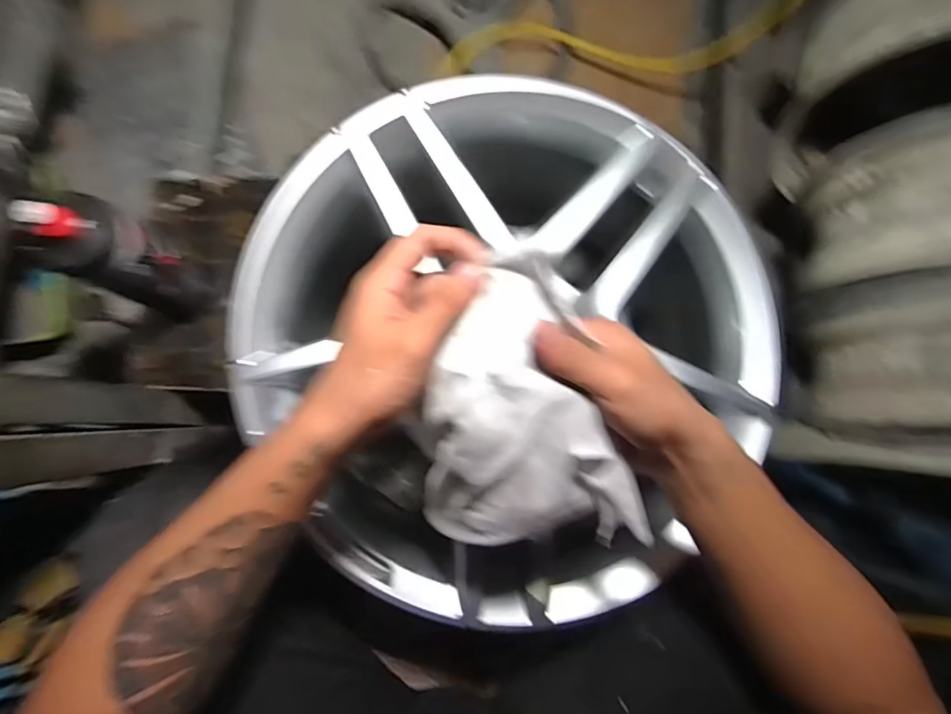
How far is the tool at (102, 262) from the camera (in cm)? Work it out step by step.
Edge pixels: (7, 215), (215, 292)
True size across the line of sight ≈ 24.9 cm
Apparent size = √((215 − 7)² + (292 − 215)²) = 222 px
Focal length ≈ 500 px
Depth = focal length × true size ÷ apparent size = 500 × 24.9 ÷ 222 = 56.1 cm
